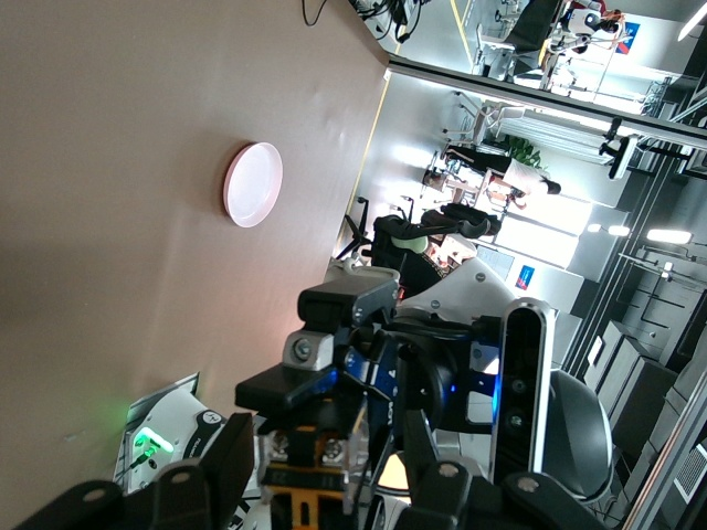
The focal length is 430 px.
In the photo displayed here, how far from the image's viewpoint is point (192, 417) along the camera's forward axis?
882mm

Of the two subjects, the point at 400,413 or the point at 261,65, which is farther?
the point at 261,65

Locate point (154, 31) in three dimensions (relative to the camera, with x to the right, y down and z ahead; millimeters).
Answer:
(-283, -332, 591)

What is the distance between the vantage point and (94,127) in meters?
0.56

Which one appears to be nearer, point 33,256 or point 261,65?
point 33,256

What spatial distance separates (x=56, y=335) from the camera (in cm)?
62.3

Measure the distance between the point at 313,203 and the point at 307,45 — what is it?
43.0cm

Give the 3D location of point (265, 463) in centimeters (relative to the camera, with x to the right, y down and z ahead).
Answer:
(-3.6, 7.7, 16.9)

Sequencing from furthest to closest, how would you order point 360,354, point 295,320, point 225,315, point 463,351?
point 295,320 → point 225,315 → point 463,351 → point 360,354

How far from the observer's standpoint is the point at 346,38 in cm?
107.2

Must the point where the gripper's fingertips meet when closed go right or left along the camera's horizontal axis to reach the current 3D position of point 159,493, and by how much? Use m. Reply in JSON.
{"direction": "left", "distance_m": 0.040}

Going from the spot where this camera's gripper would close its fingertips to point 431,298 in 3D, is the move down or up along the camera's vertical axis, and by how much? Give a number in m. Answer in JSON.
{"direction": "up", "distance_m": 0.040}

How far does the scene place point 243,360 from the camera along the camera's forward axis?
1.20 m

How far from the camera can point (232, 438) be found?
138 millimetres

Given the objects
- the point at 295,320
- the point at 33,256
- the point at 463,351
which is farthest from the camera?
the point at 295,320

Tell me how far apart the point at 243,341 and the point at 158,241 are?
487mm

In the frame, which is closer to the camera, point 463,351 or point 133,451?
point 463,351

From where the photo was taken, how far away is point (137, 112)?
611 millimetres

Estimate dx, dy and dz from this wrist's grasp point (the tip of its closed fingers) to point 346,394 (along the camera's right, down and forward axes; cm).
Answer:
(0.5, -0.4, 3.6)

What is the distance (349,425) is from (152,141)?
627mm

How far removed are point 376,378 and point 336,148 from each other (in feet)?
3.63

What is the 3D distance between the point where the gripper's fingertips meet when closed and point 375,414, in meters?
0.07

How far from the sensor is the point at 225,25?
70.6 cm

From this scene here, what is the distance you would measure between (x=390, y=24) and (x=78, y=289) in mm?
1128

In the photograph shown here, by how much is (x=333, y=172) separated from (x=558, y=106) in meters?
0.67

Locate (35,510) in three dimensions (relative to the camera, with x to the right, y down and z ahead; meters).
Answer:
(-0.534, 0.401, 0.709)

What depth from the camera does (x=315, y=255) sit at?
1398 mm
